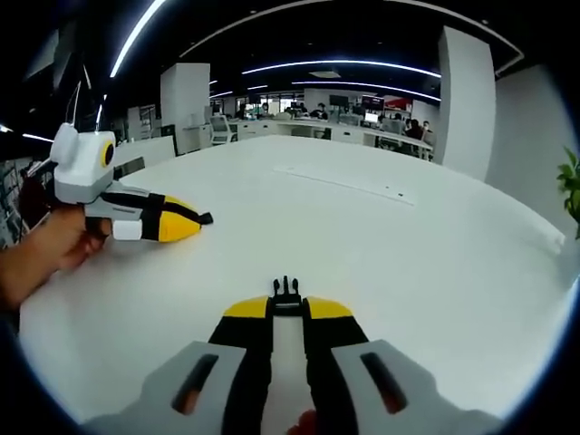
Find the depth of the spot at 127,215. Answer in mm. Looks like 137 millimeters.
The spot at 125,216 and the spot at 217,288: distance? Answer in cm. roughly 11.7 centimeters
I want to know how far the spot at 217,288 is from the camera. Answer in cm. 13.8 centimeters or so.
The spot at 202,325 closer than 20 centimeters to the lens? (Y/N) Y
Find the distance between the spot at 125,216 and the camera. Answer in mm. Close to 135 millimeters.
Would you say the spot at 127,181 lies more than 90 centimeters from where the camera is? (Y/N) N
